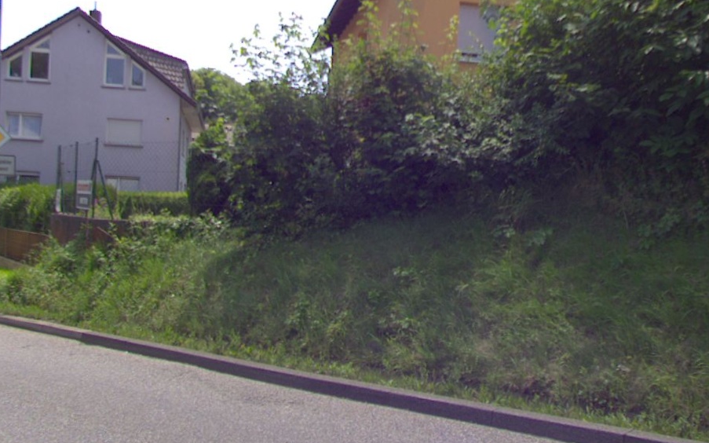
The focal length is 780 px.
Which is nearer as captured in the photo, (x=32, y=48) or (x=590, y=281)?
(x=590, y=281)

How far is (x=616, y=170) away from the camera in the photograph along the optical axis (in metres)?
8.52

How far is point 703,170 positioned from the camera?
8.05 meters

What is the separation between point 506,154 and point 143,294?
5.58 m

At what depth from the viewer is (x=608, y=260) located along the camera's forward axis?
7481mm

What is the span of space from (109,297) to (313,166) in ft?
11.7

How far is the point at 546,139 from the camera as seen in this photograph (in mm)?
8544

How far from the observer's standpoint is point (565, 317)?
7.05 m

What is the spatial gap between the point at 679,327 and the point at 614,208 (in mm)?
1832

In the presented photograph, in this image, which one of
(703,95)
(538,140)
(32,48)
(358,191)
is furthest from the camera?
(32,48)

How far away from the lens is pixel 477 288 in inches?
315

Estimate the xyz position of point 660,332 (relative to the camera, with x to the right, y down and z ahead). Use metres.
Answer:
(2.55, 0.90, 6.51)

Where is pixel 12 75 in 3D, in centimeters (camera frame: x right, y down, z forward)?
(-1794, -745, 4111)

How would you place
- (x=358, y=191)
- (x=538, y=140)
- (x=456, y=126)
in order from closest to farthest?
(x=456, y=126) → (x=538, y=140) → (x=358, y=191)

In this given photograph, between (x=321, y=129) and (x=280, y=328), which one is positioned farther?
(x=321, y=129)

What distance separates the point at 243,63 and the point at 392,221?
10.3 ft

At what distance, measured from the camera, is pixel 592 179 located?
8391 mm

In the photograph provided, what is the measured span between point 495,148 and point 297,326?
3.17 metres

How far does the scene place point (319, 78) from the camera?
10.9m

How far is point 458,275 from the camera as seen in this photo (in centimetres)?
827

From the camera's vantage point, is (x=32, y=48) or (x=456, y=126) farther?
(x=32, y=48)

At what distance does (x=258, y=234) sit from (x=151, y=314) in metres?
1.80

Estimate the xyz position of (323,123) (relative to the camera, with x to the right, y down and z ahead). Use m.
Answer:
(-0.43, -1.30, 10.68)
